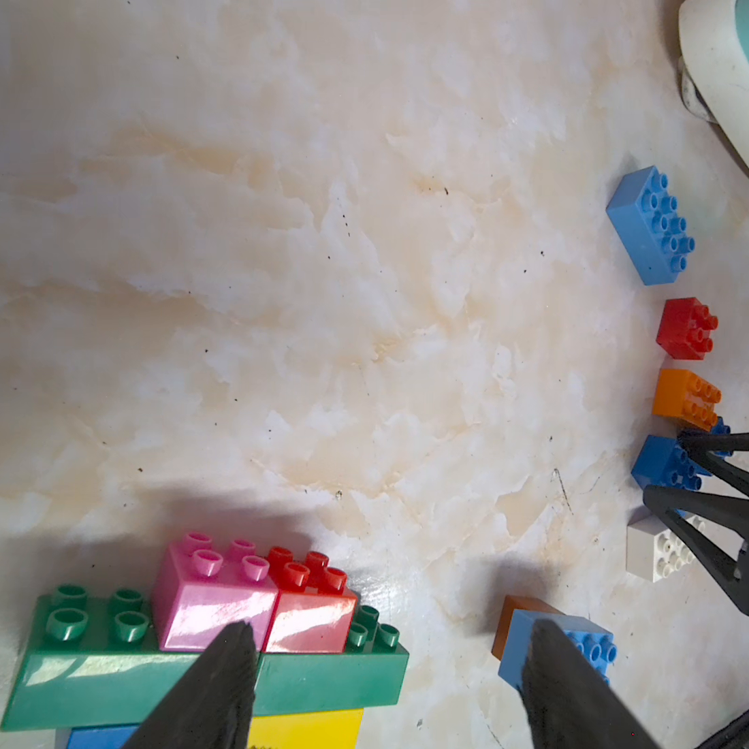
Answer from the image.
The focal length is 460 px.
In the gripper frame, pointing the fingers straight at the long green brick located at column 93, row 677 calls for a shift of 7.8cm left and 3.1cm down.
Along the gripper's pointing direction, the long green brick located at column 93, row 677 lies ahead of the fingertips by 1.4cm.
